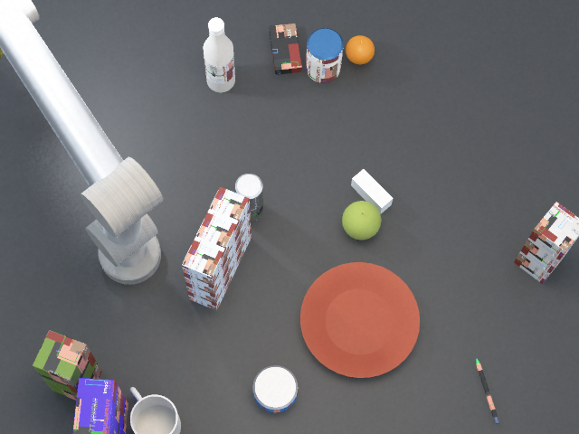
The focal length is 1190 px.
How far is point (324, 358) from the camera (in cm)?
227.2
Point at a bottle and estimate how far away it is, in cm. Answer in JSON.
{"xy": [219, 58], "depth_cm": 235.2}
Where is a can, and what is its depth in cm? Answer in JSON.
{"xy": [251, 192], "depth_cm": 226.5}
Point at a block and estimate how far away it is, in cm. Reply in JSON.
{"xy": [371, 191], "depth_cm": 237.3}
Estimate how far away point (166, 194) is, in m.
2.40
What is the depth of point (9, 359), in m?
2.28
